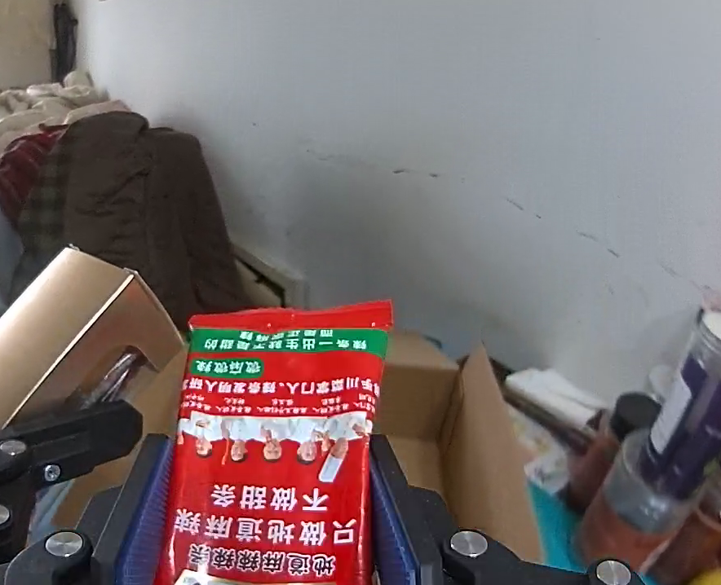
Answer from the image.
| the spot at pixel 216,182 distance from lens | 1197 mm |
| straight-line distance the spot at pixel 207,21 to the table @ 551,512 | 1193 mm |
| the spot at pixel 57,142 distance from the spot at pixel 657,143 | 864 mm |
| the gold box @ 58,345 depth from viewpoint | 122 mm |
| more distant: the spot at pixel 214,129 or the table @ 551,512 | the spot at pixel 214,129 |
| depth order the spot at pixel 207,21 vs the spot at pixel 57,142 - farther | the spot at pixel 207,21 |
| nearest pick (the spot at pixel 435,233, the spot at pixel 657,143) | the spot at pixel 657,143 |
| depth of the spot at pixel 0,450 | 94 mm |
